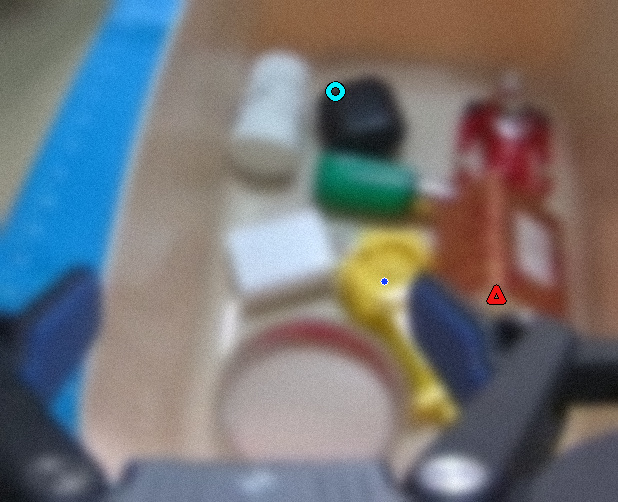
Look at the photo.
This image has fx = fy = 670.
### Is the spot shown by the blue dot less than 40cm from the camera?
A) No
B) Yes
B)

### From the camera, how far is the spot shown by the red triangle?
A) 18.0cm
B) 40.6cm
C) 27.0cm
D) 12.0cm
C)

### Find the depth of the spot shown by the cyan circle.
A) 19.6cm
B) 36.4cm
B)

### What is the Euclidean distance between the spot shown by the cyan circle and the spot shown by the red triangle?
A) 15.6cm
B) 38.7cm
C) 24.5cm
A)

